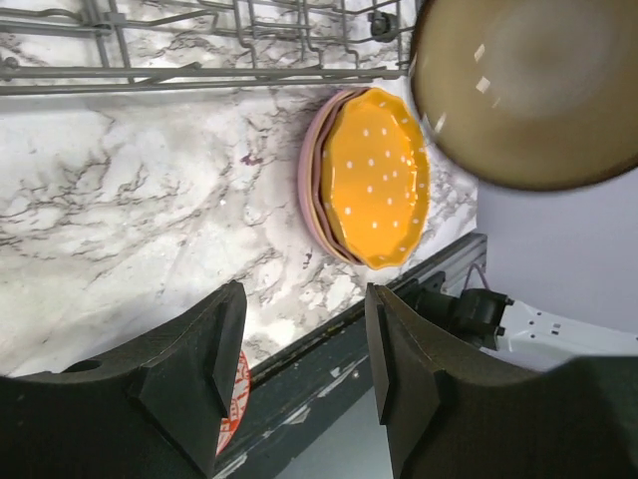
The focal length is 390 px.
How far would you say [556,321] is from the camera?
0.521 metres

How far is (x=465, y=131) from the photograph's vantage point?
0.190m

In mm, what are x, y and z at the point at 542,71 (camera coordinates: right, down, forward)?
(107, -84, 188)

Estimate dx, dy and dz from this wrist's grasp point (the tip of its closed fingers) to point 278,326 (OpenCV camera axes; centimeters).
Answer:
(-4.1, 7.1, 27.7)

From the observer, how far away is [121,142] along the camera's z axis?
0.278 m

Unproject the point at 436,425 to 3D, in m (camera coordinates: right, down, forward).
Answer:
(0.019, 0.030, 0.065)

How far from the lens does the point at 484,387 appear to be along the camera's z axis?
1.77 inches

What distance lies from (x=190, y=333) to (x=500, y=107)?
7.17 inches

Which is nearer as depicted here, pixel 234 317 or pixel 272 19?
pixel 234 317

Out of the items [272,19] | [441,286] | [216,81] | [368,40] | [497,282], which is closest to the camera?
[216,81]

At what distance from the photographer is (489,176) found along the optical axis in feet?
0.611

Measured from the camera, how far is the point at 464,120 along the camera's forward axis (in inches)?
7.52

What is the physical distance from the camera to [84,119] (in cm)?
25.8

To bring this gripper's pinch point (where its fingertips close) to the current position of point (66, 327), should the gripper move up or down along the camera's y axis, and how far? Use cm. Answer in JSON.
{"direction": "down", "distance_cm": 3.9}

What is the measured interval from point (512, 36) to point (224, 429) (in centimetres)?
33.0

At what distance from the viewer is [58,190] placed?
253mm

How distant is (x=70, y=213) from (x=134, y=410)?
0.799 feet

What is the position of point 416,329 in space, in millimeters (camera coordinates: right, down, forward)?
(23, 21, 96)

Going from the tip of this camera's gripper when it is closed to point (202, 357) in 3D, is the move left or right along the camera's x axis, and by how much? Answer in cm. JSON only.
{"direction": "left", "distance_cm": 2.4}

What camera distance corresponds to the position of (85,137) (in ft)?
0.855

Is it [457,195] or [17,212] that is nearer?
[17,212]

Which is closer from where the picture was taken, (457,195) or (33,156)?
(33,156)

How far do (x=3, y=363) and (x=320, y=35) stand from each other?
39.4 cm

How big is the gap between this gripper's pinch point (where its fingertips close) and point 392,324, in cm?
5.2

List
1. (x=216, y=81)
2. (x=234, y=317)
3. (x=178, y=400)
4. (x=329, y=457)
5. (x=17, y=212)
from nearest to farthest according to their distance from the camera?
(x=178, y=400) → (x=234, y=317) → (x=17, y=212) → (x=216, y=81) → (x=329, y=457)

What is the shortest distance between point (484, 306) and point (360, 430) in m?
0.261

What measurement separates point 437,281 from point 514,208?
0.853ft
